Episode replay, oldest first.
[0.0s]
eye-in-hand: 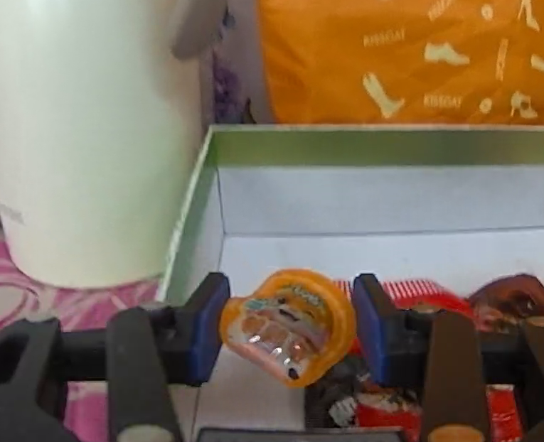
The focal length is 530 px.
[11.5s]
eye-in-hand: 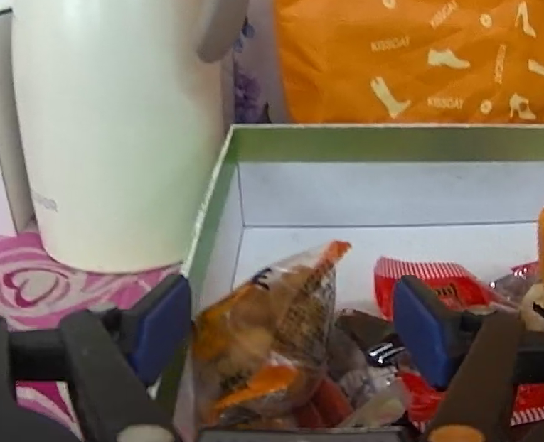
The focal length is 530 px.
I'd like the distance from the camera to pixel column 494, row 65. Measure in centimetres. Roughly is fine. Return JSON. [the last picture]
{"answer_cm": 29}
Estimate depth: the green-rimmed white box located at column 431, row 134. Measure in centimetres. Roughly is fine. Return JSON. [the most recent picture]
{"answer_cm": 28}
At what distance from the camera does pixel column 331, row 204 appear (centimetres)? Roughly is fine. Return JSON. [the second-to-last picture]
{"answer_cm": 29}
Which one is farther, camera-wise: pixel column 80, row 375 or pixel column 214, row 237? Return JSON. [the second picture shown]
{"answer": "pixel column 214, row 237"}
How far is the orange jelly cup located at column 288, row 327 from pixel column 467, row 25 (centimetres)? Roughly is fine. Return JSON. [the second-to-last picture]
{"answer_cm": 21}
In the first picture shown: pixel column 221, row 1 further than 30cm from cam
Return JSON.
{"answer": false}
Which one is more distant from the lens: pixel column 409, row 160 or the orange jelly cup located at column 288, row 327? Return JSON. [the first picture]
{"answer": "pixel column 409, row 160"}
